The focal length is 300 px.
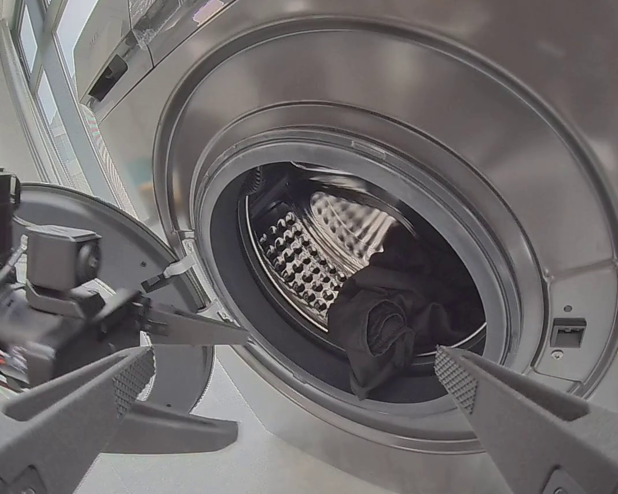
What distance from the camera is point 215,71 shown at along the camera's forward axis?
0.186 metres

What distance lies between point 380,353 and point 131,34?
1.444 feet

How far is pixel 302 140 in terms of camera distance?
186 millimetres

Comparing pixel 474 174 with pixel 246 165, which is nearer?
pixel 474 174

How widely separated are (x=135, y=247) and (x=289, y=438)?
505mm

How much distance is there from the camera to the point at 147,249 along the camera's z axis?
33.3cm

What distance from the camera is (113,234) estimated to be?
1.016 ft

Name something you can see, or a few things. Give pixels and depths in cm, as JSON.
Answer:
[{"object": "open door", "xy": [114, 241], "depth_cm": 31.2}]

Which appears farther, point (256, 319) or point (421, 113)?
point (256, 319)

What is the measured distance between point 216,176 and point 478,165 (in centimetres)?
20.5

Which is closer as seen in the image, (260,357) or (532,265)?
(532,265)

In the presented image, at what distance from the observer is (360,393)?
350 millimetres

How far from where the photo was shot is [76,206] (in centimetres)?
28.8

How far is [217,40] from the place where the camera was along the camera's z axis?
0.547ft

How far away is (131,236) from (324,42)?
11.90 inches

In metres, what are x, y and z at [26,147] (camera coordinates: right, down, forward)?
(-2.991, -0.939, 2.277)

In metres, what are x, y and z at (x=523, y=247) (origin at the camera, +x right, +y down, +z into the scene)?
(0.121, 0.004, 0.152)

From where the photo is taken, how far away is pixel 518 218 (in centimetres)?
14.5
